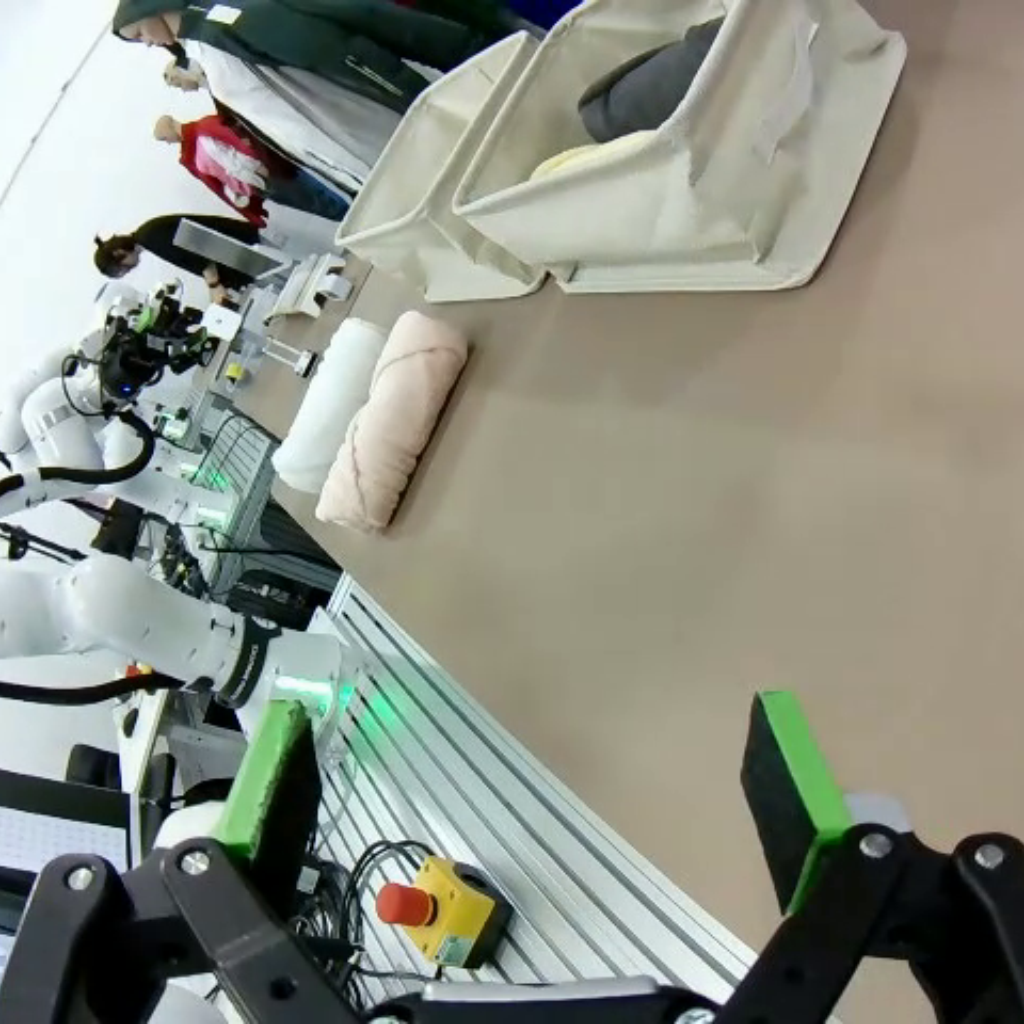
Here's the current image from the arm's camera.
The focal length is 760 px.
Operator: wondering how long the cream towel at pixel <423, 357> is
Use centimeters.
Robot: It's about 20.9 centimeters long.
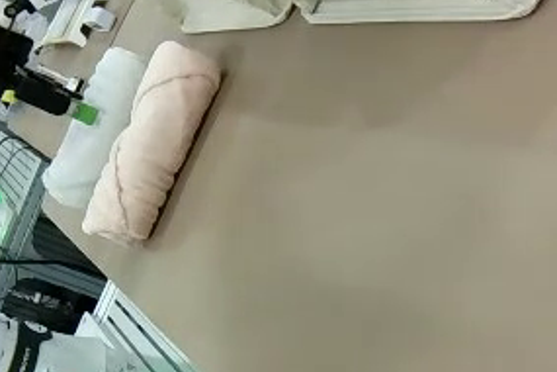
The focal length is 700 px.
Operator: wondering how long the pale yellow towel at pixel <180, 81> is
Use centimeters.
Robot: It's about 20.9 centimeters long.
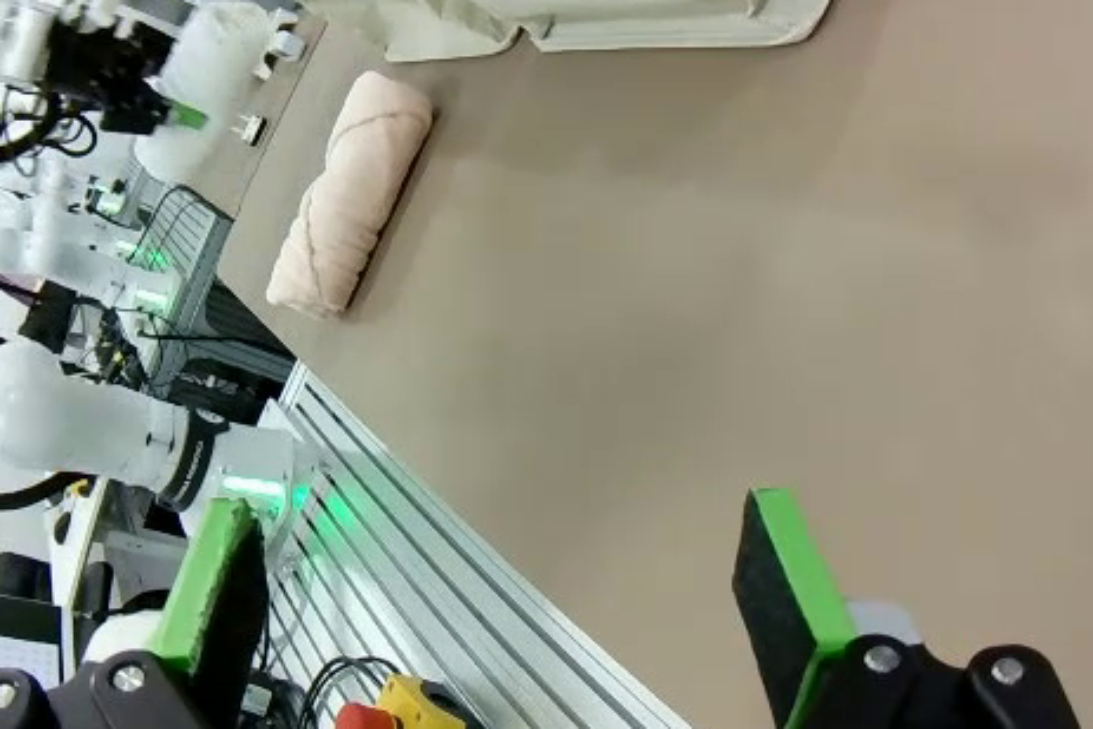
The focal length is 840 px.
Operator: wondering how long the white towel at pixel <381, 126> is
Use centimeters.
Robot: It's about 21.4 centimeters long.
